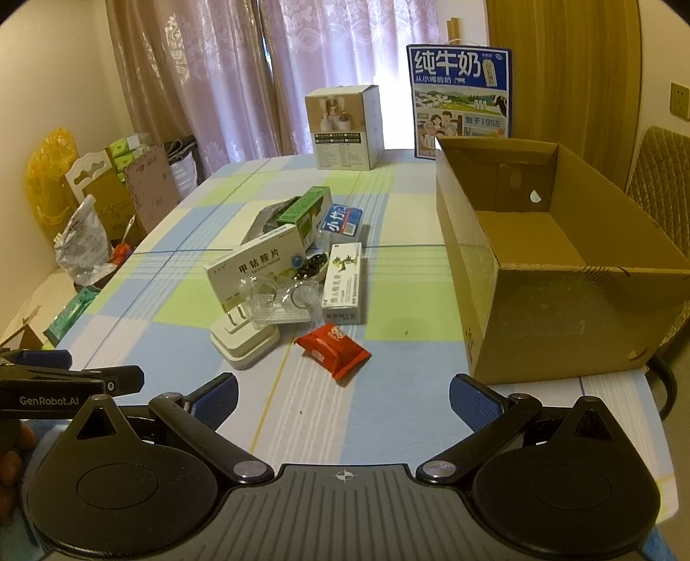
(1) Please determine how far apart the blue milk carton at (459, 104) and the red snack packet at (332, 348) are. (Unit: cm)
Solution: Around 59.1 centimeters.
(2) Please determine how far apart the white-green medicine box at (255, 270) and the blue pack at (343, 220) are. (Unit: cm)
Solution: Around 15.3 centimeters.
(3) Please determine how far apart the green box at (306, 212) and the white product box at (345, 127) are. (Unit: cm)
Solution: Around 29.8 centimeters.
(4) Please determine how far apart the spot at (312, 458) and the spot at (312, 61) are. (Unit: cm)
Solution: Around 166.9 centimeters.
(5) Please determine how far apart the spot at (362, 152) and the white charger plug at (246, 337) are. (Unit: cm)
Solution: Around 50.7 centimeters.
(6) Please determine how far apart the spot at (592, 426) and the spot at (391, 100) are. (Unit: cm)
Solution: Around 163.1 centimeters.
